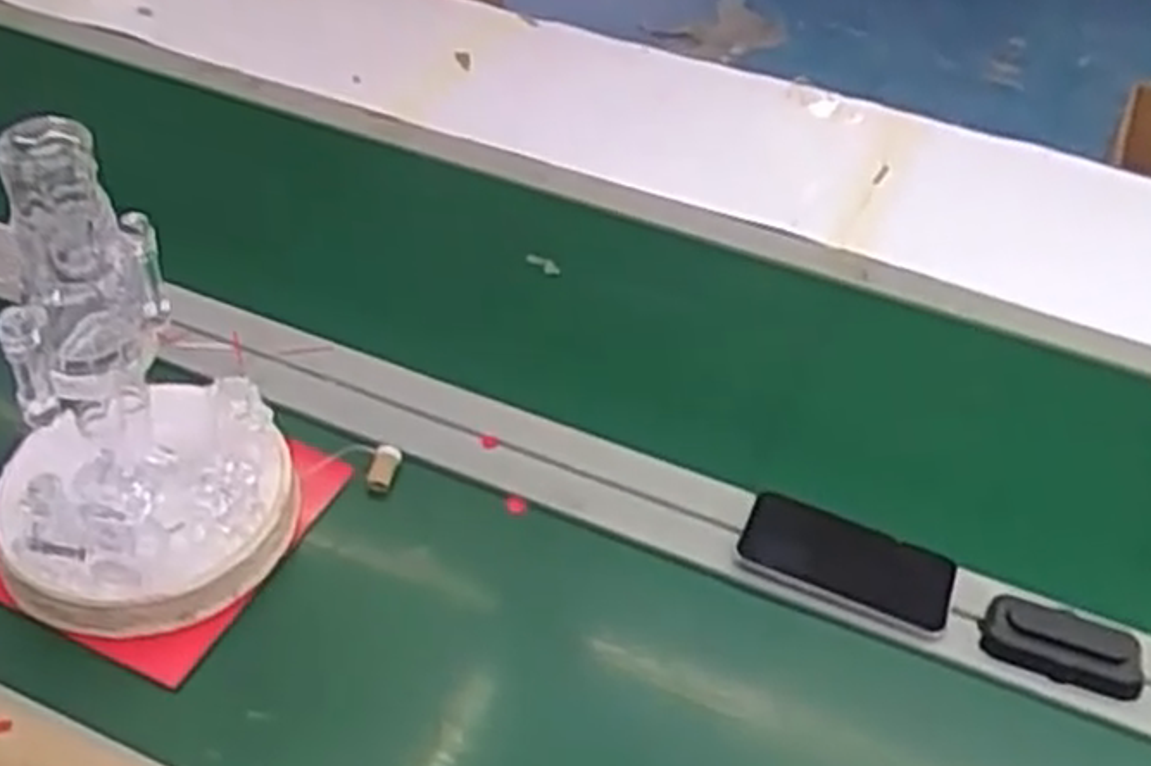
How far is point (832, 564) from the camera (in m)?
0.912
